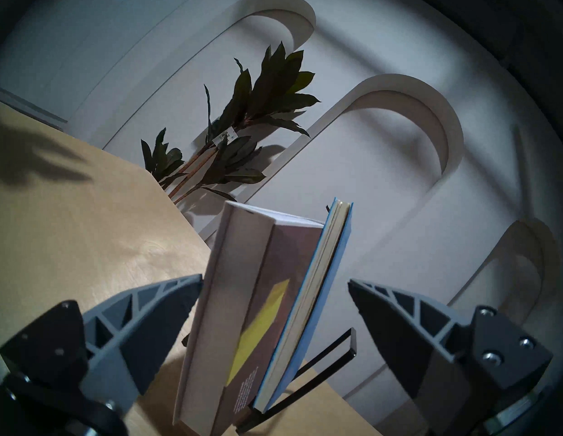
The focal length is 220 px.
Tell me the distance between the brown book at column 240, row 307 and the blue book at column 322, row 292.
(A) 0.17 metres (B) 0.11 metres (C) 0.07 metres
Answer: B
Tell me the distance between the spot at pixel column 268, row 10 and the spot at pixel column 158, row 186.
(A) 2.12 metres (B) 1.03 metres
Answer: A
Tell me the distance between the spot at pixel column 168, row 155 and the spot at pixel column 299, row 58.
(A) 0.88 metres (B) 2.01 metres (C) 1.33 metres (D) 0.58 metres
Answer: A
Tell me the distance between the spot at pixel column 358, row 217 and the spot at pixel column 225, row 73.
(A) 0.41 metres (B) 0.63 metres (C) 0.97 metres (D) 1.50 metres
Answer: D
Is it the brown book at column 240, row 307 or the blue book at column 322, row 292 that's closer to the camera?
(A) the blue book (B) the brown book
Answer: B
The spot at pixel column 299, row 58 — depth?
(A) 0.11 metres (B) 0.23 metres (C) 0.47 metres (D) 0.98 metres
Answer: D
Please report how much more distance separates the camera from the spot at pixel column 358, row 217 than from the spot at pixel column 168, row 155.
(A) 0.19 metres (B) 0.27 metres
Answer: A
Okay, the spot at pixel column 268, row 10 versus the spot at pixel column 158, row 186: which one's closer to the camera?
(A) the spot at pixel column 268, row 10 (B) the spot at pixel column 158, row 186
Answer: B
